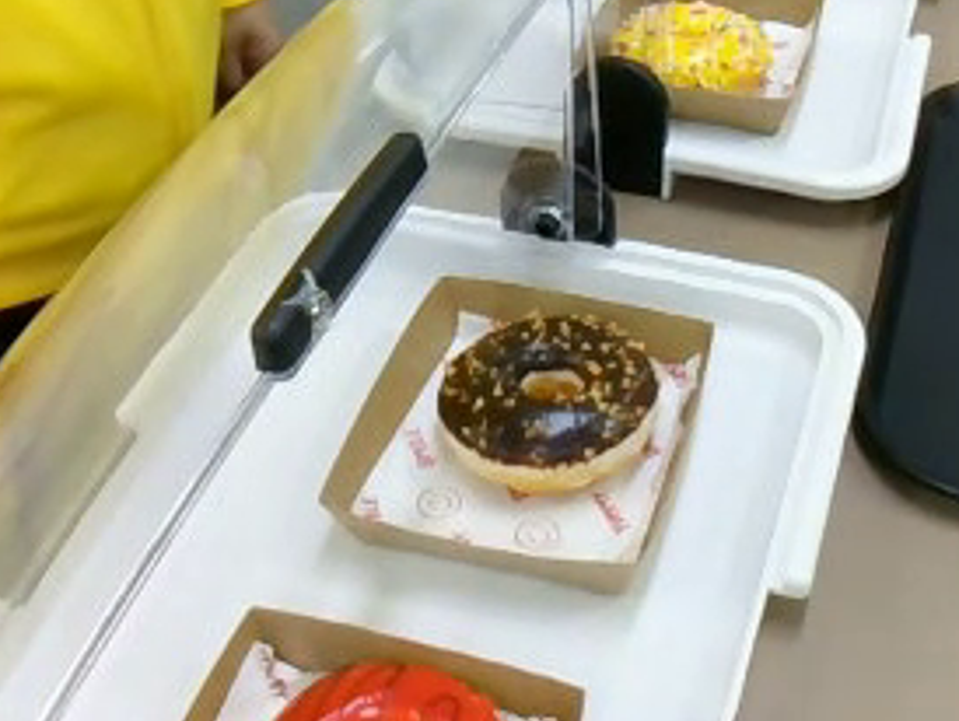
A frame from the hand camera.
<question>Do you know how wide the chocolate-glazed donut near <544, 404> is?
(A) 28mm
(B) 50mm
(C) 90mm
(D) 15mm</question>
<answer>C</answer>
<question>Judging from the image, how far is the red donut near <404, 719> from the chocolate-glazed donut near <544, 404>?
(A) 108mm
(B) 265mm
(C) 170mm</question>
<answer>C</answer>
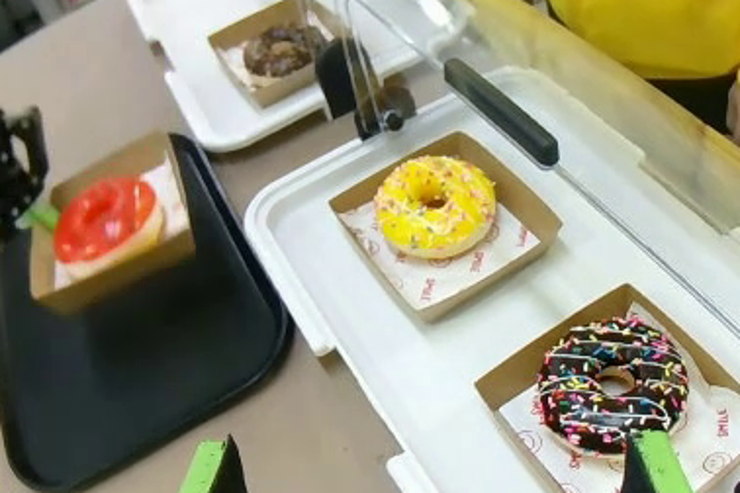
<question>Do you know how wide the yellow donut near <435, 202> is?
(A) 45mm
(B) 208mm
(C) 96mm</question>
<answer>C</answer>
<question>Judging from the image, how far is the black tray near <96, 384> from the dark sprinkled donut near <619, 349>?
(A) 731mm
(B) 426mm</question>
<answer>B</answer>
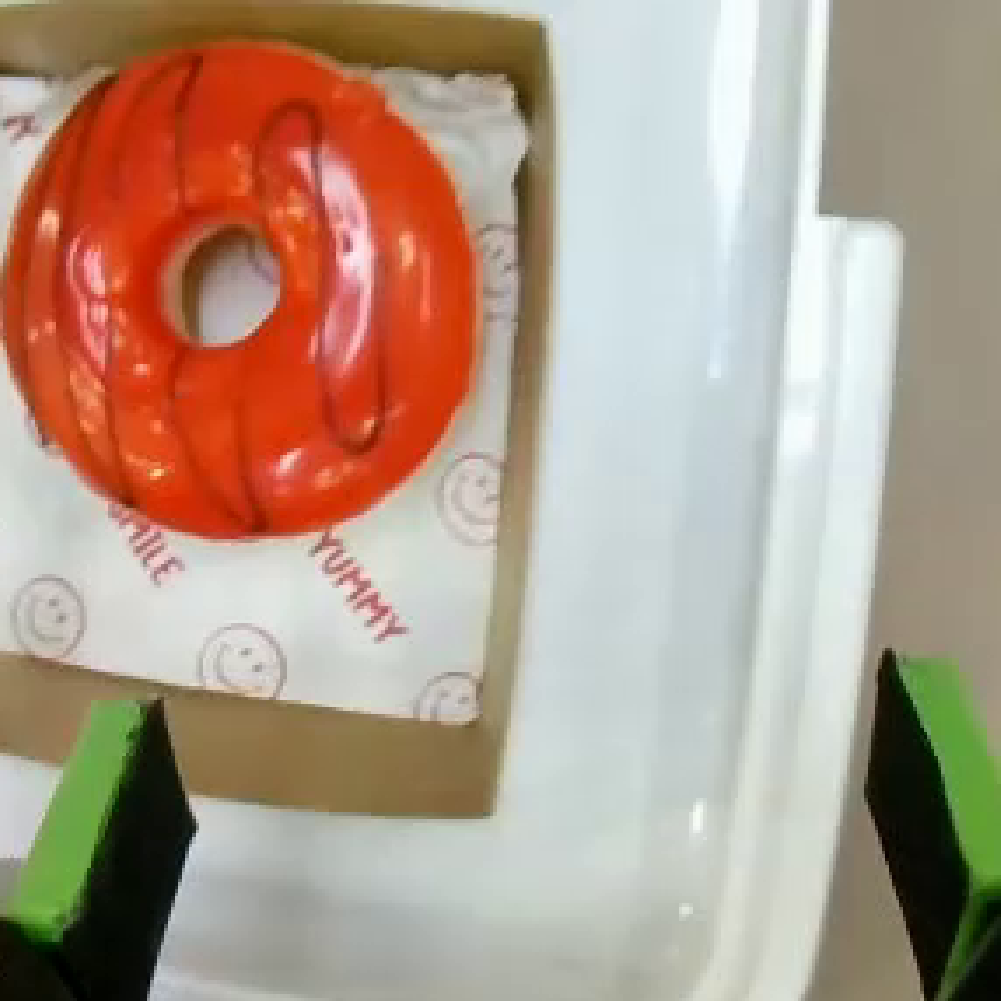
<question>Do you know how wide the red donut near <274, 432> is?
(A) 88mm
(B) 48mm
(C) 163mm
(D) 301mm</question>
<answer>A</answer>
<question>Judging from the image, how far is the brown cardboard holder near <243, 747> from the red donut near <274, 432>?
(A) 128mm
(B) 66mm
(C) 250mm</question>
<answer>B</answer>
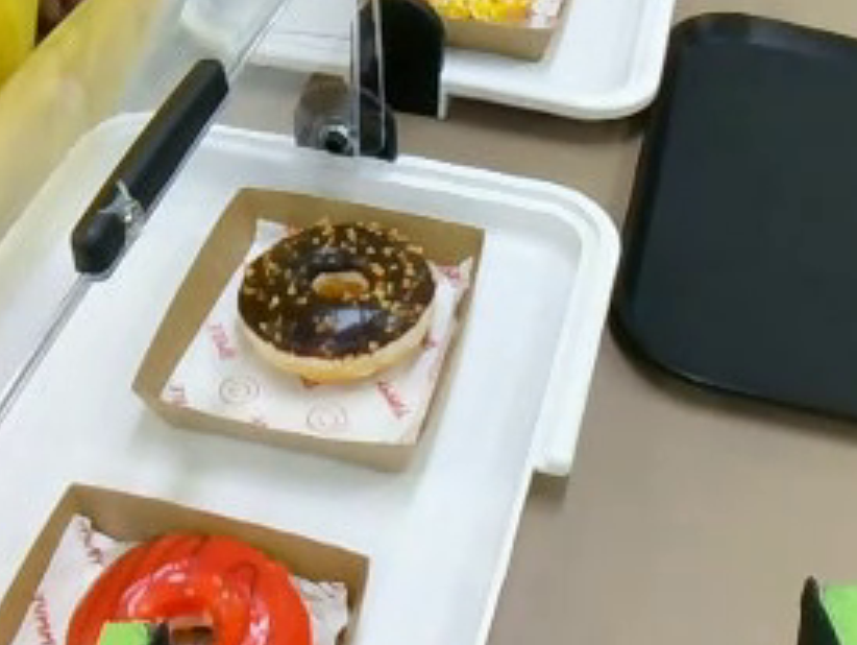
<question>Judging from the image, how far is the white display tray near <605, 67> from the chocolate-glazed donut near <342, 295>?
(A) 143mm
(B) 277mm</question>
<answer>B</answer>
